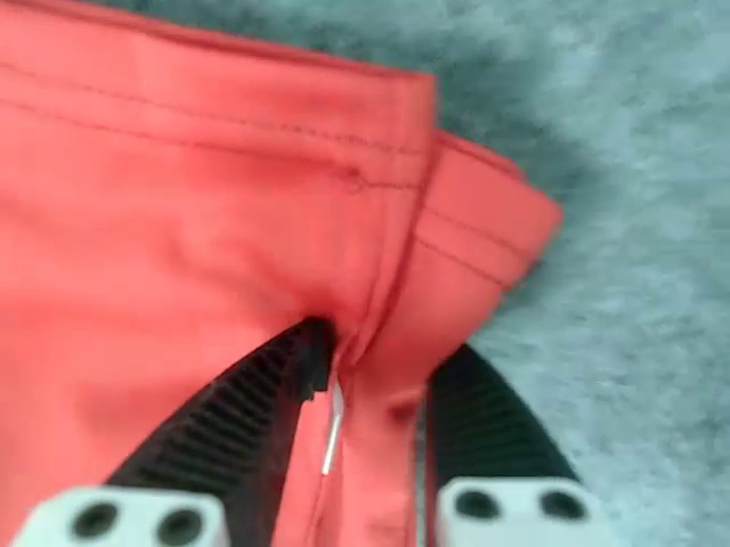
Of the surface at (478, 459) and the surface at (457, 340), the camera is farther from the surface at (457, 340).
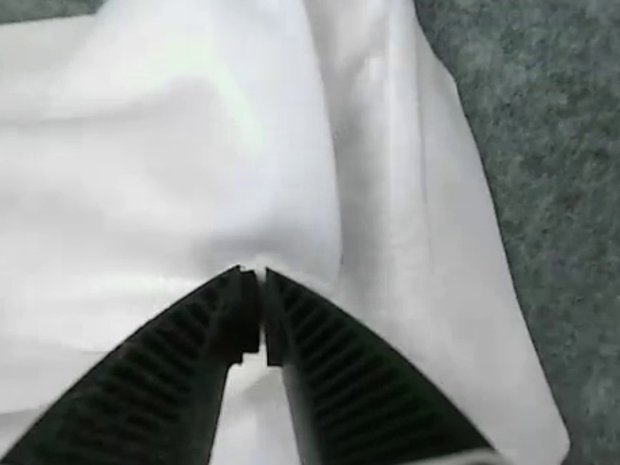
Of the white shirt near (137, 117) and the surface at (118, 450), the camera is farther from the white shirt near (137, 117).
